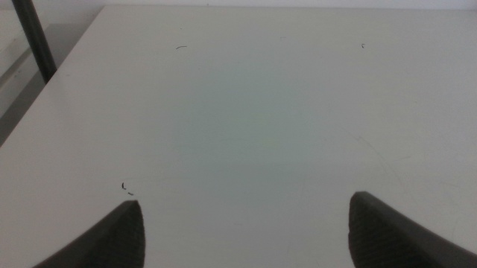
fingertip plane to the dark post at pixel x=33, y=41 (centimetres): 27.8
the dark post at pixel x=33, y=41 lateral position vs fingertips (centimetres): 22.5 left
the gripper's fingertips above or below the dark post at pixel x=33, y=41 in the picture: below
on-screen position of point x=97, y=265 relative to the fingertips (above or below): below
